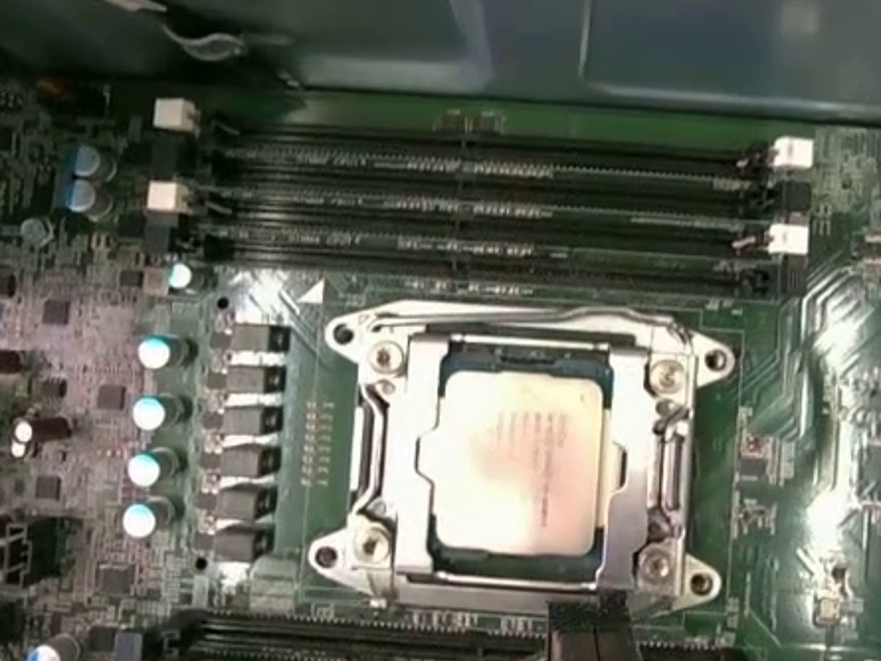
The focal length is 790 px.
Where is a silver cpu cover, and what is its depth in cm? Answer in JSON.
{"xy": [523, 436], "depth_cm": 18.9}
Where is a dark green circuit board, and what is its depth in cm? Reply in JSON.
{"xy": [876, 432], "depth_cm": 19.7}
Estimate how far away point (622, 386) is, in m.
0.191
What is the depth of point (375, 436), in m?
0.193
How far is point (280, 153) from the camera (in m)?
0.199
